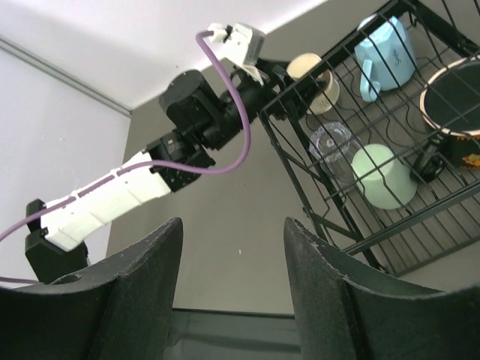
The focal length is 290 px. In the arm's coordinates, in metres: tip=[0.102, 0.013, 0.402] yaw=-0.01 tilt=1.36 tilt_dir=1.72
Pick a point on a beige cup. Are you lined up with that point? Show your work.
Beige cup: pixel (304, 63)
Where the gripper would land if lowered vertically: (391, 285)
Gap right in the image ≈ -0.037 m
Gap up in the image ≈ 0.340 m
Image right, in the arm's axes = (cos(yaw), sin(yaw)) = (cos(-0.01), sin(-0.01)) = (1.000, -0.010)
Image up, in the arm's axes = (-sin(yaw), cos(yaw)) = (0.010, 1.000)
Move = gap right × image right + gap up × image up = -0.037 × (1.000, -0.010) + 0.340 × (0.010, 1.000) = (-0.034, 0.340) m
Target = tip + move = (0.102, 0.013) + (-0.034, 0.340) = (0.068, 0.353) m
Length of the move = √((-0.034)² + 0.340²) = 0.342 m
Lined up (within 0.02 m)? 0.342 ≥ 0.02, so no
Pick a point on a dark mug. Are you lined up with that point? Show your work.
Dark mug: pixel (457, 148)
Where the gripper would land if lowered vertically: (391, 285)
Gap right in the image ≈ 0.124 m
Gap up in the image ≈ 0.146 m
Image right, in the arm's axes = (cos(yaw), sin(yaw)) = (cos(-0.01), sin(-0.01)) = (1.000, -0.010)
Image up, in the arm's axes = (-sin(yaw), cos(yaw)) = (0.010, 1.000)
Move = gap right × image right + gap up × image up = 0.124 × (1.000, -0.010) + 0.146 × (0.010, 1.000) = (0.125, 0.145) m
Target = tip + move = (0.102, 0.013) + (0.125, 0.145) = (0.227, 0.158) m
Length of the move = √(0.125² + 0.145²) = 0.191 m
Lined up (within 0.02 m)? 0.191 ≥ 0.02, so no
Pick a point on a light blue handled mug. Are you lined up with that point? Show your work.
Light blue handled mug: pixel (394, 52)
Where the gripper would land if lowered vertically: (391, 285)
Gap right in the image ≈ 0.089 m
Gap up in the image ≈ 0.328 m
Image right, in the arm's axes = (cos(yaw), sin(yaw)) = (cos(-0.01), sin(-0.01)) = (1.000, -0.010)
Image up, in the arm's axes = (-sin(yaw), cos(yaw)) = (0.010, 1.000)
Move = gap right × image right + gap up × image up = 0.089 × (1.000, -0.010) + 0.328 × (0.010, 1.000) = (0.092, 0.327) m
Target = tip + move = (0.102, 0.013) + (0.092, 0.327) = (0.194, 0.340) m
Length of the move = √(0.092² + 0.327²) = 0.340 m
Lined up (within 0.02 m)? 0.340 ≥ 0.02, so no
